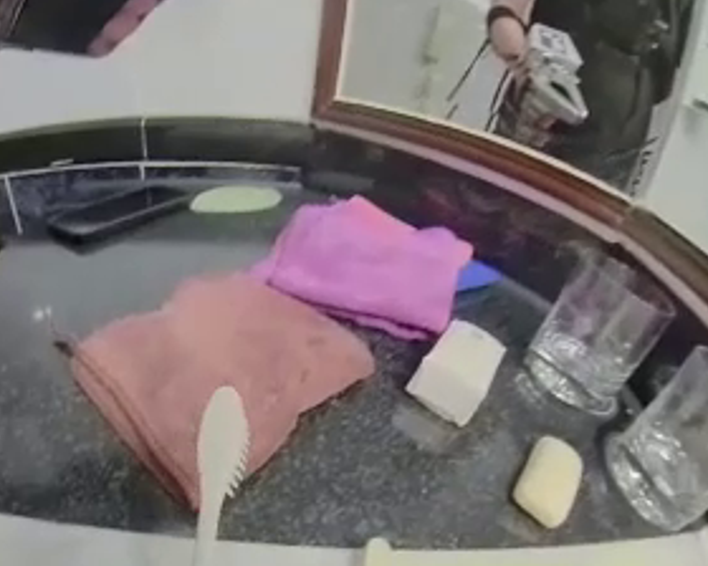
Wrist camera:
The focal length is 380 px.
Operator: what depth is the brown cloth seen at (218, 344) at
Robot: It's roughly 20.9 centimetres from the lens.
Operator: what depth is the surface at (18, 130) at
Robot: It's roughly 44.5 centimetres from the lens.
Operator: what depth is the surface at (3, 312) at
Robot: It's roughly 21.6 centimetres from the lens.
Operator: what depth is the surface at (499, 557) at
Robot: It's roughly 16.1 centimetres from the lens.
